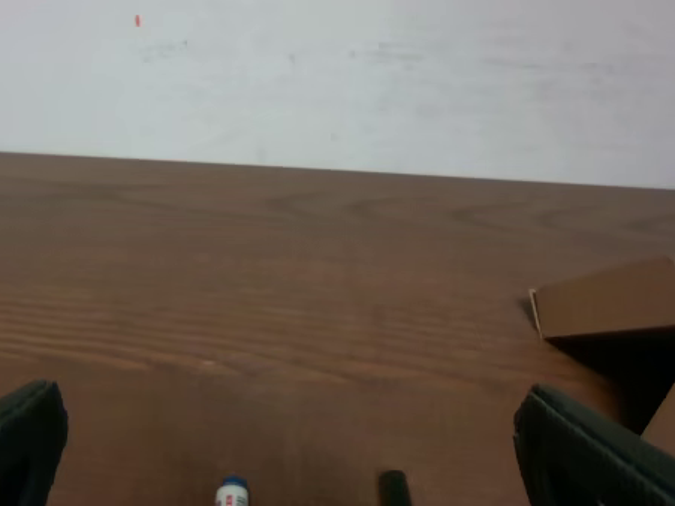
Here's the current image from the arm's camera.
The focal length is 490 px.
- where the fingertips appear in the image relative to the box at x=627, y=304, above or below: Below
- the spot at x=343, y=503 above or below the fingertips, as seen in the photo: Below
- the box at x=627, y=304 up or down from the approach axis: Down
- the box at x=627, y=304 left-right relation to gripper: Right
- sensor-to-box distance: 11.1in
